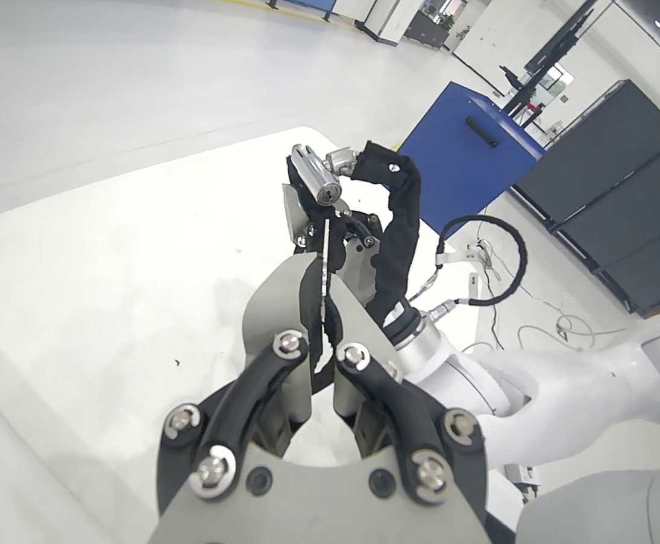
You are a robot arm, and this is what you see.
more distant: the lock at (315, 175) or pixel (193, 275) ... Pixel (193, 275)
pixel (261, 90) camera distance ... 209 cm
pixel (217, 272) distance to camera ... 36 cm
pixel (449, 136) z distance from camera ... 105 cm
